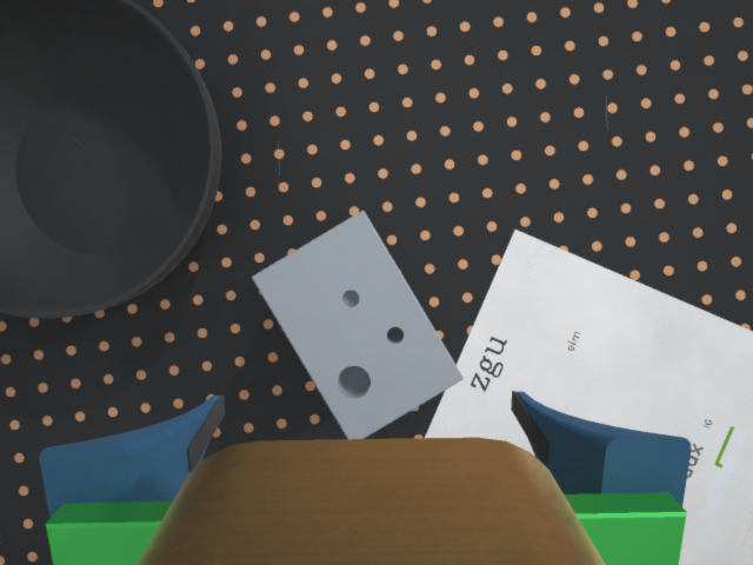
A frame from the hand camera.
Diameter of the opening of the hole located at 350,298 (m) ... 0.006
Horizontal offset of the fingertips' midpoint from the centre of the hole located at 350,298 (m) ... 0.028
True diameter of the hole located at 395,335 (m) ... 0.006
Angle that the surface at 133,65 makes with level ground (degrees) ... 39
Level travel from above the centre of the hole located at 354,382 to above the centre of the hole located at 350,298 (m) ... 0.030
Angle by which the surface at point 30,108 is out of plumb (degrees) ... 58
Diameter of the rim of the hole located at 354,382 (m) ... 0.012
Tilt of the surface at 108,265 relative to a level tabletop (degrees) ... 32
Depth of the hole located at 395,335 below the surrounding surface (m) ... 0.008
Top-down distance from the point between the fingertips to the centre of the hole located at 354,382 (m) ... 0.008
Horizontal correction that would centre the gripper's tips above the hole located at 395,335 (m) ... 0.016
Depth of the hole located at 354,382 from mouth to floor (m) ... 0.008
